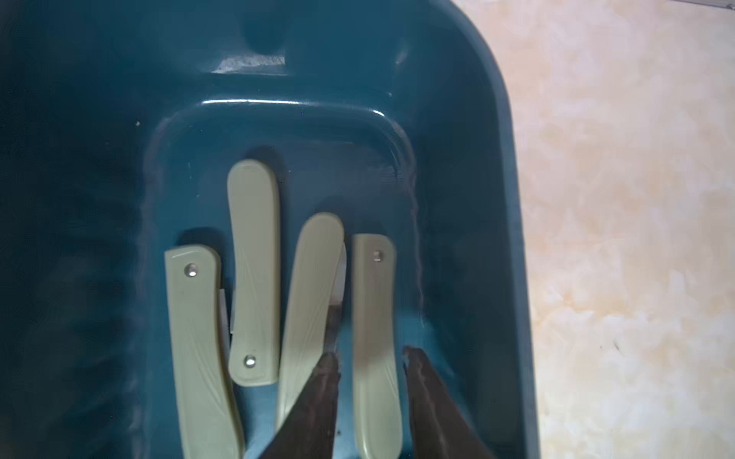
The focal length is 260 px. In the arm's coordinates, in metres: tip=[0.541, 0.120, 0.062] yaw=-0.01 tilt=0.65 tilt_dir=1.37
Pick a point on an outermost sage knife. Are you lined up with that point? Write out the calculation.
Outermost sage knife: pixel (374, 285)
Spot straight below the gripper: (359, 350)
Offset right in the image ≈ 0.007 m
Offset up in the image ≈ 0.028 m
Image right, in the arm's axes = (cos(yaw), sin(yaw)) = (cos(-0.01), sin(-0.01)) = (1.000, -0.010)
Image up, in the arm's axes = (-sin(yaw), cos(yaw)) = (0.010, 1.000)
Move = offset right * image right + offset up * image up = 0.007 * (1.000, -0.010) + 0.028 * (0.010, 1.000) = (0.007, 0.028) m
New position = tip + move = (0.541, 0.120) + (0.007, 0.028) = (0.548, 0.148) m
Length of the move = sqrt(0.007^2 + 0.028^2) = 0.029 m
Lined up (within 0.02 m)? 0.029 >= 0.02, so no
